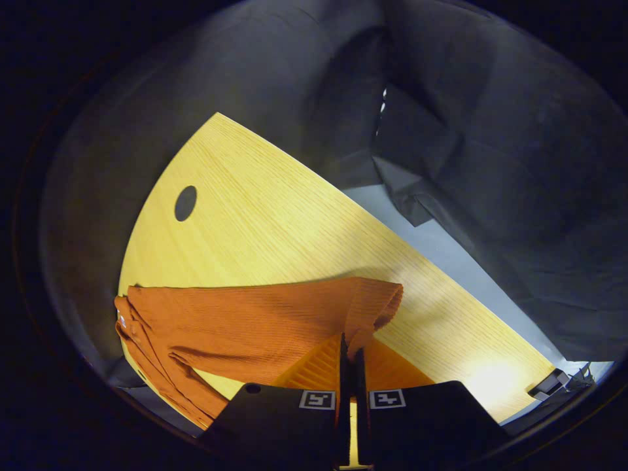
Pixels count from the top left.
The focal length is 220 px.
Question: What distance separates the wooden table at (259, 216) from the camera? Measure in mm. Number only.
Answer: 208

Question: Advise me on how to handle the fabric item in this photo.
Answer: Keep a firm pinch on its edge and lift it slowly so the folds can hang loose without snagging.

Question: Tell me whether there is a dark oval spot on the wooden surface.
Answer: Yes, there is a dark oval spot on the wooden surface.

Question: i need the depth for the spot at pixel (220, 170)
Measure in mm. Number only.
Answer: 248

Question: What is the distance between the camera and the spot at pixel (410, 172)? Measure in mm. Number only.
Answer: 528

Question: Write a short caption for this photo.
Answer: Gripper holding orange cloth over table

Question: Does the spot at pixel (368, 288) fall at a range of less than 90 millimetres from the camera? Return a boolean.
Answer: false

